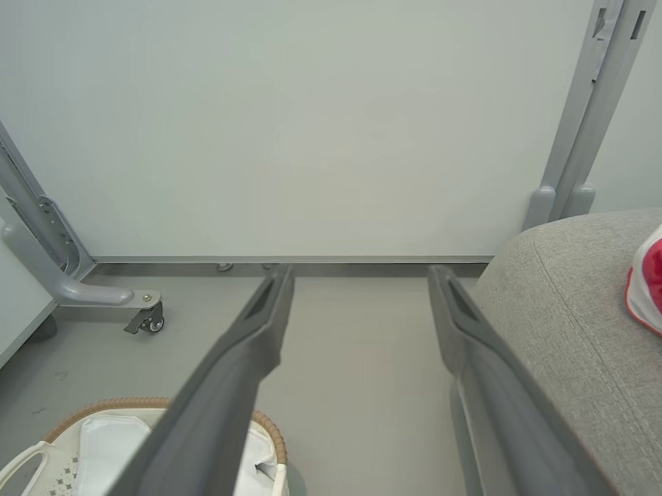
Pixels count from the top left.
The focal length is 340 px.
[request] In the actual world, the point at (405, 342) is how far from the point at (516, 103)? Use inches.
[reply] ~17.4 in.
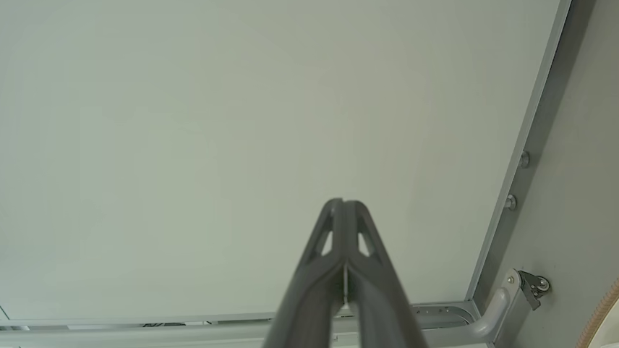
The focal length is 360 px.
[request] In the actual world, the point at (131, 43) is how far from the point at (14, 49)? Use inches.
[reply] ~7.1 in.
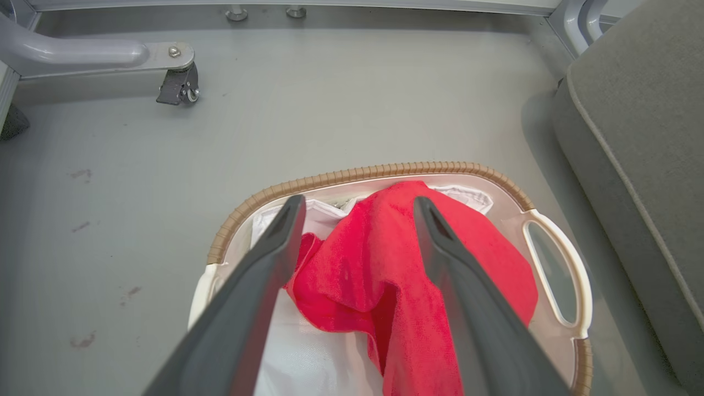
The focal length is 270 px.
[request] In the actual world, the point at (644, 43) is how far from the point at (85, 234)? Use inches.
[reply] ~28.6 in.
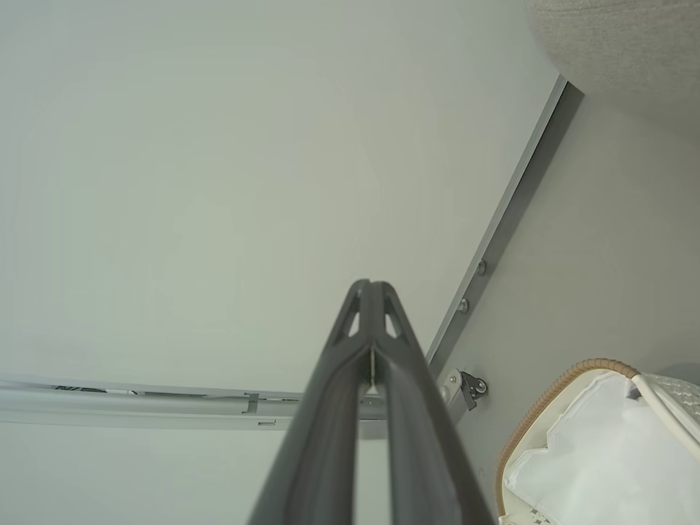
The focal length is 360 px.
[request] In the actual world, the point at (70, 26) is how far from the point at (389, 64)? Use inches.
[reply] ~17.1 in.
